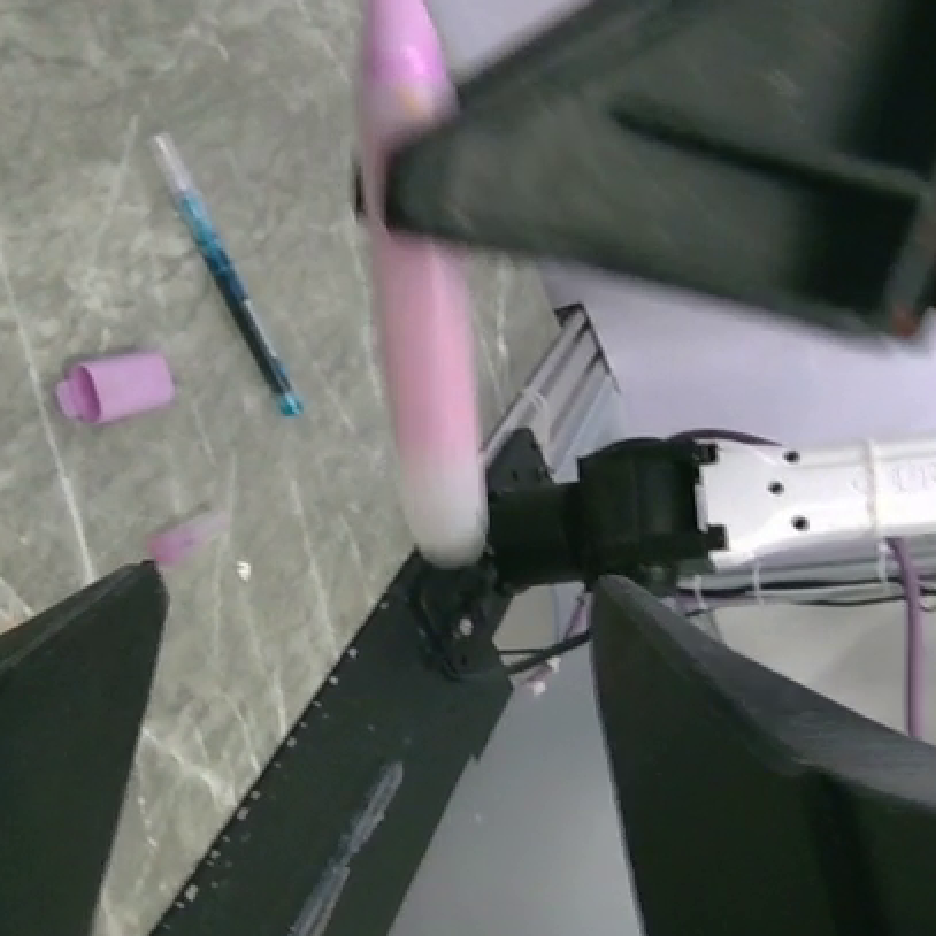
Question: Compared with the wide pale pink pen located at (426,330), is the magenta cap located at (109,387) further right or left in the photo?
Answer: Left.

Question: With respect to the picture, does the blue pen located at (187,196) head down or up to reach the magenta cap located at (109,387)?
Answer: Down.

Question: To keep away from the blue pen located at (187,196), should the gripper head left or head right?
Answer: Right.

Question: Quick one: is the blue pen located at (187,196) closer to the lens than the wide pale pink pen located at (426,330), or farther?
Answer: Farther.

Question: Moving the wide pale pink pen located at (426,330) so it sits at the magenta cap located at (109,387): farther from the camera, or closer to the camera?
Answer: Farther.

